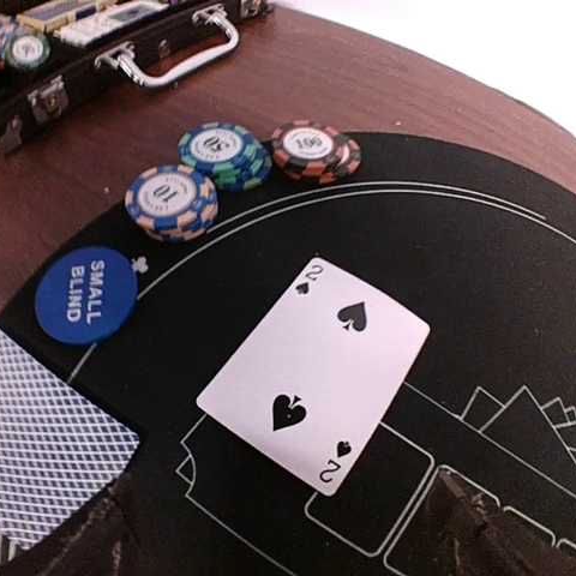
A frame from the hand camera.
Q: sideways + vertical offset from gripper axis to the black case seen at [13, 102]
Answer in centimetres. Round it. Format: JSON Positive means left and down.
A: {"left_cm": 17, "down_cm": -11}
Q: sideways + vertical offset from gripper axis to the blue button
Answer in centimetres. Round it. Format: JSON Count left and down as positive.
A: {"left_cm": 8, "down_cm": -2}
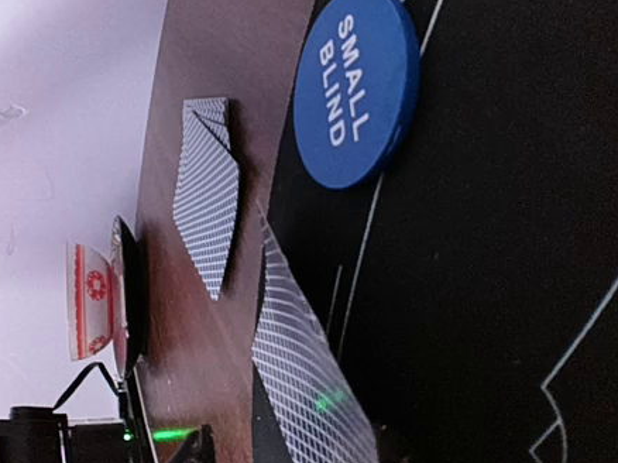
Q: sideways + vertical offset from gripper axis to the blue round button
Answer in centimetres. Round it. Format: JSON Use signs: + is left and down.
A: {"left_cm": -1, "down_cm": -7}
